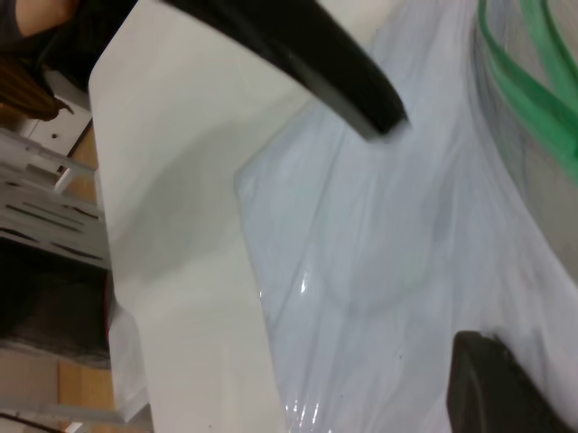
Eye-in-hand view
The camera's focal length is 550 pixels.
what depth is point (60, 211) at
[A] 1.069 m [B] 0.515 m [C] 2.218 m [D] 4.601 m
[A]
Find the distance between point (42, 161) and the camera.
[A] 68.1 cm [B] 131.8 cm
[B]
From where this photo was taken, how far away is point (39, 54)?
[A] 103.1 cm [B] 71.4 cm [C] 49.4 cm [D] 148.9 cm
[D]
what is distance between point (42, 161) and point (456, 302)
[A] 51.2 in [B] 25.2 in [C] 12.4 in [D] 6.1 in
[A]
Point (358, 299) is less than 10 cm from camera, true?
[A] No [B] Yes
[A]
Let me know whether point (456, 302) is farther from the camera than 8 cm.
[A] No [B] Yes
[B]
